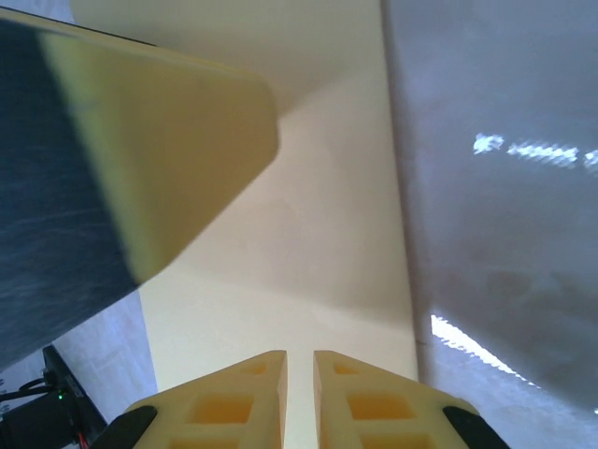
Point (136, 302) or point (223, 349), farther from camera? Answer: point (136, 302)
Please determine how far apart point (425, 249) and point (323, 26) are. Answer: approx. 0.073 m
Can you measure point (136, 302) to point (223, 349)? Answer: approx. 0.096 m
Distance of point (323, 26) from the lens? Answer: approx. 0.111 m
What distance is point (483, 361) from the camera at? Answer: approx. 0.097 m
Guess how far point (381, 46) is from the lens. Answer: approx. 0.100 m
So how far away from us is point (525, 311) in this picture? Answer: approx. 0.088 m
